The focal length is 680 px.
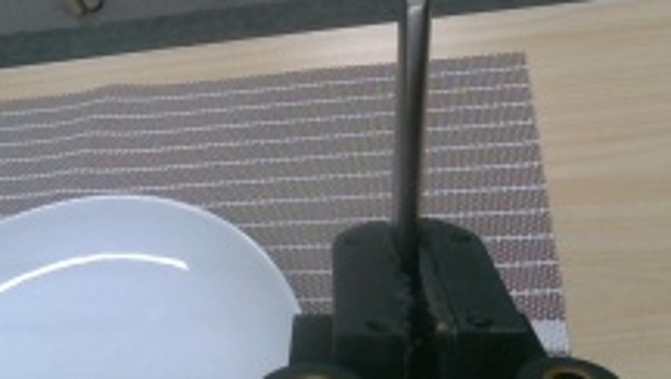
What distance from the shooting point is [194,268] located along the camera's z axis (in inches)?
10.31

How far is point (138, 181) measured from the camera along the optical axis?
31.8cm

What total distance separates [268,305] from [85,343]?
0.243ft

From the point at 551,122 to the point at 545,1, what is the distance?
1.266 meters

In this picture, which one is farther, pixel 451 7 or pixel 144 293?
pixel 451 7

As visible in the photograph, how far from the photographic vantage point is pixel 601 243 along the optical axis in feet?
0.826

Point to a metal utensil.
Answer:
(411, 119)

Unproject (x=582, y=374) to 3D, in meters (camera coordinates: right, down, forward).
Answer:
(0.026, 0.020, 0.070)

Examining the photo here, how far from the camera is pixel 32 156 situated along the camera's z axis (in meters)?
0.346

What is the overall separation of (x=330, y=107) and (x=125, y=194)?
0.346ft

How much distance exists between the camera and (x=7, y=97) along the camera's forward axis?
0.386 m

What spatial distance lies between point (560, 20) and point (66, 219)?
25.5cm

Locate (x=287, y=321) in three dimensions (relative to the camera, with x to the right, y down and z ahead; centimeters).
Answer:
(-1.7, 4.6, 23.3)

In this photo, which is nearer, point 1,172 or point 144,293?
point 144,293

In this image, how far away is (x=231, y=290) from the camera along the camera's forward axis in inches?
9.91

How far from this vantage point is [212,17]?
1622 mm

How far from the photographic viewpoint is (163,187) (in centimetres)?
31.3

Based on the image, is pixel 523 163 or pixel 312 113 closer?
pixel 523 163
